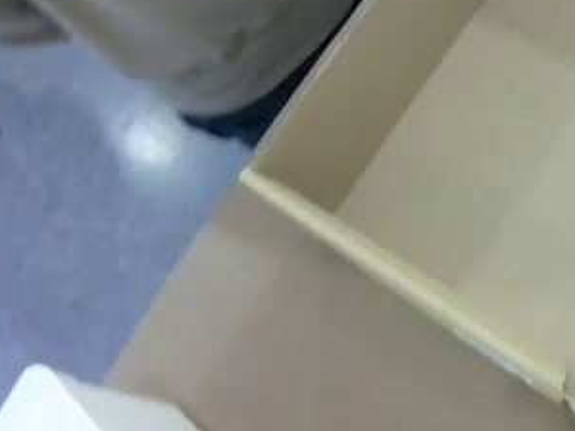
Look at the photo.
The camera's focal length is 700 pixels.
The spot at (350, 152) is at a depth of 471 mm.
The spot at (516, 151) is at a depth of 455 mm.
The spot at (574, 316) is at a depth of 409 mm.
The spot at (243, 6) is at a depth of 623 mm.
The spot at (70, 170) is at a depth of 1987 mm.
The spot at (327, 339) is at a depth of 476 mm.
